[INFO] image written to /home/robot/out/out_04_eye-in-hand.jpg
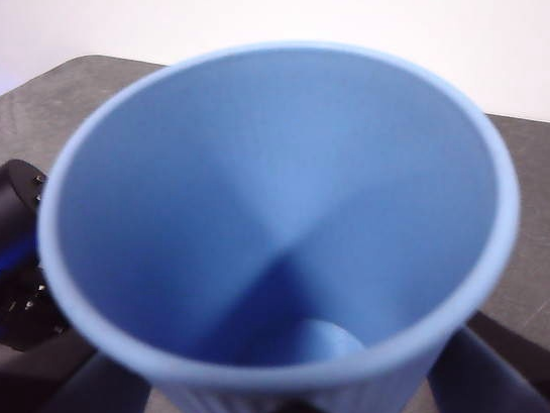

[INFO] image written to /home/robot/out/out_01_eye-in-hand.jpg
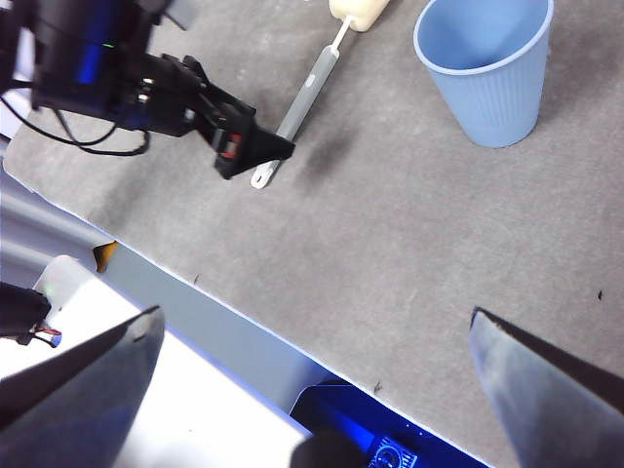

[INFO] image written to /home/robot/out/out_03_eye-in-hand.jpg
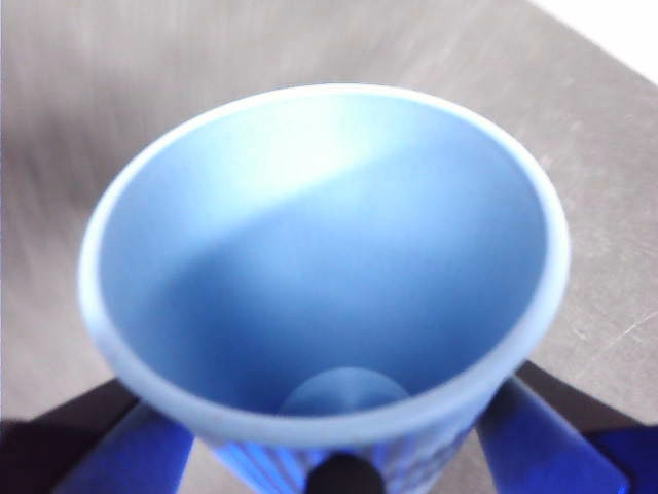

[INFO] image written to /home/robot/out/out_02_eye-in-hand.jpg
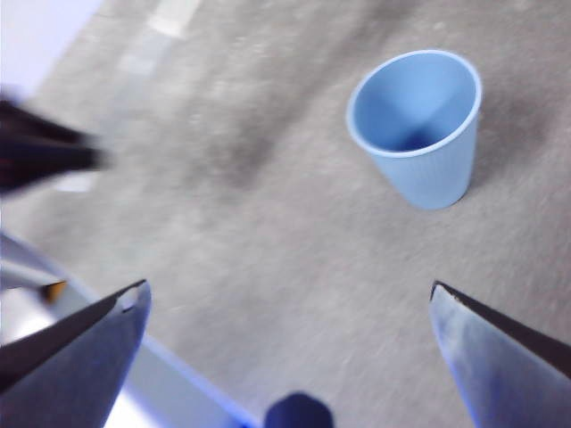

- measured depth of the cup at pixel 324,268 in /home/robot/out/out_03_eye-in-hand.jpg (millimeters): 133
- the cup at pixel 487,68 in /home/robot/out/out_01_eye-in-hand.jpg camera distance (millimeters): 259
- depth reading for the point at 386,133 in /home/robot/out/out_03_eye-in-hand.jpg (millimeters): 105
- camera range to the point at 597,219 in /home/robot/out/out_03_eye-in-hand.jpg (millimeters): 456
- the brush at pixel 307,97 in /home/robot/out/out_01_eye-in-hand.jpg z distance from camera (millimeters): 463
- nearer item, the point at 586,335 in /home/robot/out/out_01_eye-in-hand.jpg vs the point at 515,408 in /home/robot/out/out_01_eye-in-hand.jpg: point at 515,408 in /home/robot/out/out_01_eye-in-hand.jpg
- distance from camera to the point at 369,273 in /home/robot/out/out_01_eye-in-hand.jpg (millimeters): 365
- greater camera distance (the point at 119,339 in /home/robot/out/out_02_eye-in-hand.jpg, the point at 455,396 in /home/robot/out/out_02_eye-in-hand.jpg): point at 455,396 in /home/robot/out/out_02_eye-in-hand.jpg
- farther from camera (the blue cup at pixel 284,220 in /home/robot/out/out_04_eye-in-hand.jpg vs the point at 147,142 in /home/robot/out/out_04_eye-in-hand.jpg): blue cup at pixel 284,220 in /home/robot/out/out_04_eye-in-hand.jpg
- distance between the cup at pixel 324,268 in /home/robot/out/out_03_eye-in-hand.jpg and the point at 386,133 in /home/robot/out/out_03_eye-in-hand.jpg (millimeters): 45
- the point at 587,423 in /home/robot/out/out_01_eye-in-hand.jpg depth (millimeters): 73
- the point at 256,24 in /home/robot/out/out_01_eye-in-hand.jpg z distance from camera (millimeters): 563
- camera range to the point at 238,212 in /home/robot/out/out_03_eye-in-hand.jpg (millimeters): 112
